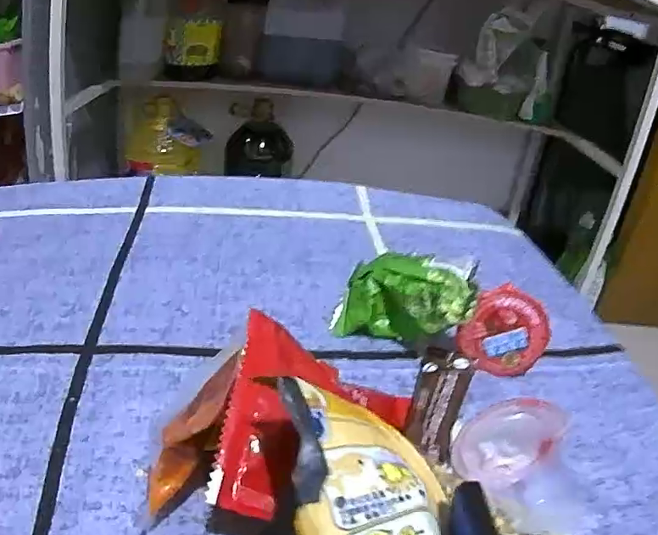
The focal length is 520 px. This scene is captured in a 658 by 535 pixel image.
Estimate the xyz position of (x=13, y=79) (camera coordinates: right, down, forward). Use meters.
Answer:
(-0.500, -0.319, 0.682)

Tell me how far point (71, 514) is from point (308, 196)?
29.6cm

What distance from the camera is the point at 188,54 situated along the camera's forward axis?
3.185 ft

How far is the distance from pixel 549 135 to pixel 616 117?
177 millimetres

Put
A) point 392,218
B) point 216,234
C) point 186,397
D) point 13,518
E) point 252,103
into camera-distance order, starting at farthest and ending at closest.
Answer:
point 252,103, point 392,218, point 216,234, point 186,397, point 13,518

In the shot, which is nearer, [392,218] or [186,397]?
[186,397]

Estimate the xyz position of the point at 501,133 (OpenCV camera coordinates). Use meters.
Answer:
(0.434, -0.359, 1.274)

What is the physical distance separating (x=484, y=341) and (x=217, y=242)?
0.180 meters

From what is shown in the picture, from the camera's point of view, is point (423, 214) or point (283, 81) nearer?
point (423, 214)

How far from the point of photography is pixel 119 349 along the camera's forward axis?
0.234m

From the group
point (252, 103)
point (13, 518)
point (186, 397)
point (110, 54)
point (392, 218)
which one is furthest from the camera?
point (252, 103)

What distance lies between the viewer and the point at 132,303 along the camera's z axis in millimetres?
267

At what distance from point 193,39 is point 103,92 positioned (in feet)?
0.667

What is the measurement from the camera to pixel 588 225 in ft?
3.464

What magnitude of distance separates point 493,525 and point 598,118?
1174 mm

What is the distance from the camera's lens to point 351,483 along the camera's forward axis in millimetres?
104

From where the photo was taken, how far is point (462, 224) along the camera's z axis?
40.7cm

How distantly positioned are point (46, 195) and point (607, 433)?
0.419m

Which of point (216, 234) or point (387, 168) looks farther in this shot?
point (387, 168)

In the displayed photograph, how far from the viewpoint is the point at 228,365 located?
0.176 metres

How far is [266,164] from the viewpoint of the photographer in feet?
3.663

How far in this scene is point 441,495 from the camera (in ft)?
0.372

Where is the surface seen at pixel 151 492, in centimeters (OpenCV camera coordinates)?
(-6.0, 7.1, 15.2)
